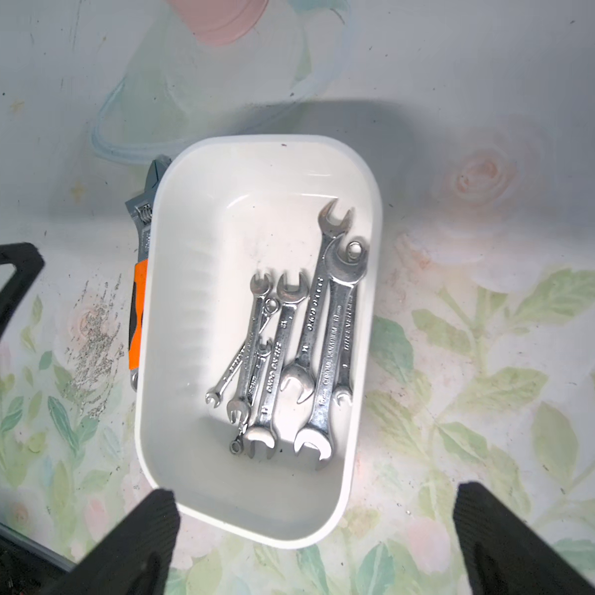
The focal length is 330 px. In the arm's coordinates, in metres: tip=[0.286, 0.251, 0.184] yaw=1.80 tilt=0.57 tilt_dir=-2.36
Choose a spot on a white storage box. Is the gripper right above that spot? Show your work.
White storage box: at (239, 175)
Spot straight below the gripper: (364, 399)
Gap right in the picture ≈ -0.107 m
Gap up in the picture ≈ 0.150 m
Picture right, in the arm's axes = (cos(yaw), sin(yaw)) = (cos(1.80), sin(1.80)) = (-0.227, 0.974)
Picture up, in the arm's axes = (-sin(yaw), cos(yaw)) = (-0.974, -0.227)
Move = gap right * picture right + gap up * picture up = -0.107 * (-0.227, 0.974) + 0.150 * (-0.974, -0.227) = (-0.122, -0.138) m
New position = tip + move = (0.286, 0.251) + (-0.122, -0.138) = (0.164, 0.113) m
Length of the move = sqrt((-0.122)^2 + (-0.138)^2) = 0.184 m
Lined up (within 0.02 m)? 0.184 >= 0.02, so no
